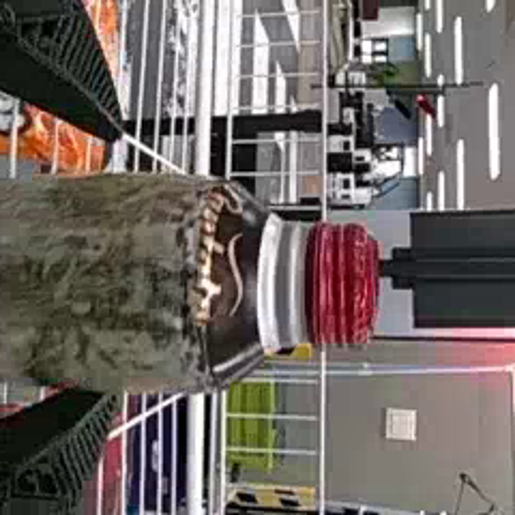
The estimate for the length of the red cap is 1.3 inches.
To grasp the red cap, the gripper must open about 0.8 inches.
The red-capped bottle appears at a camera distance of 4.5 inches.
